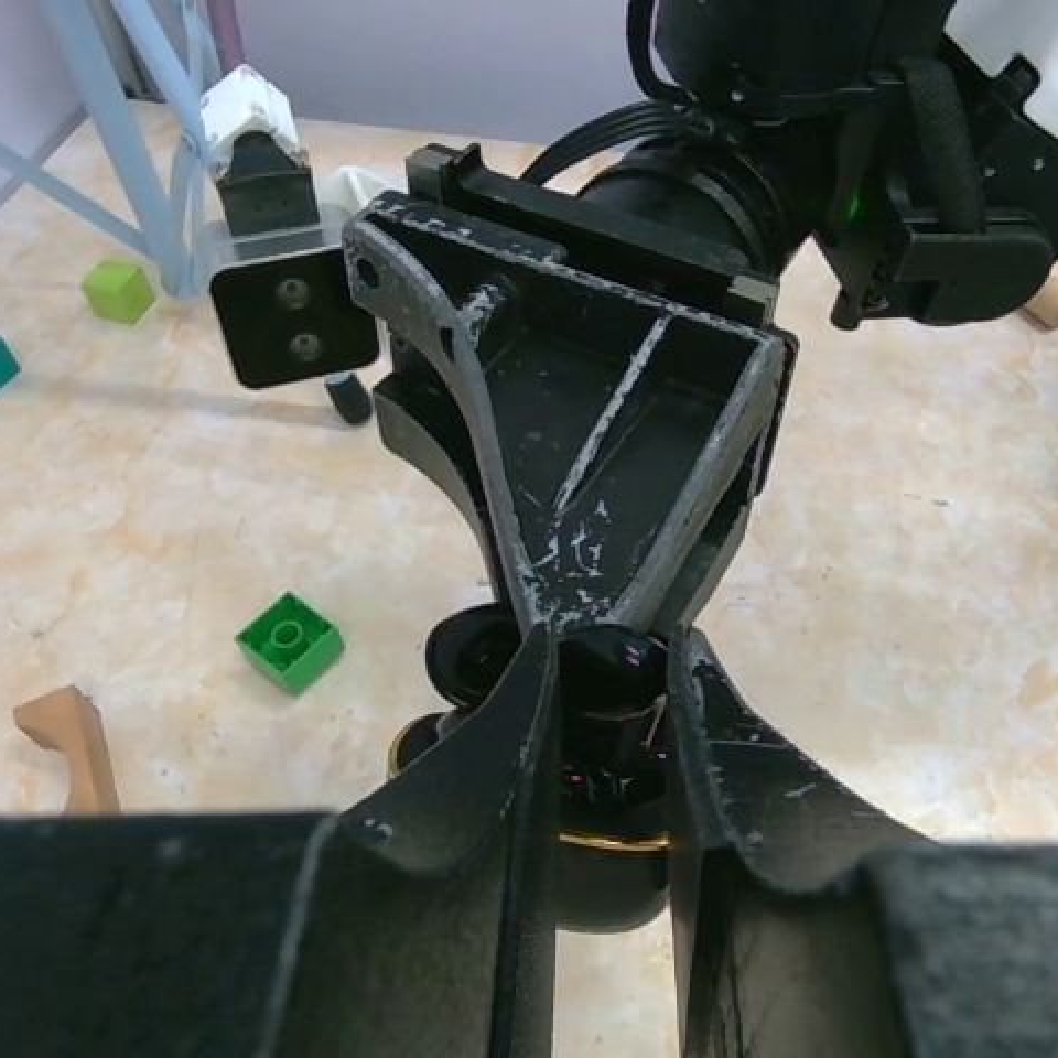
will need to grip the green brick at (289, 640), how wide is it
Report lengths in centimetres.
3.9 cm

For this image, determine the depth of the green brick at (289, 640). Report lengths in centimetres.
42.4 cm

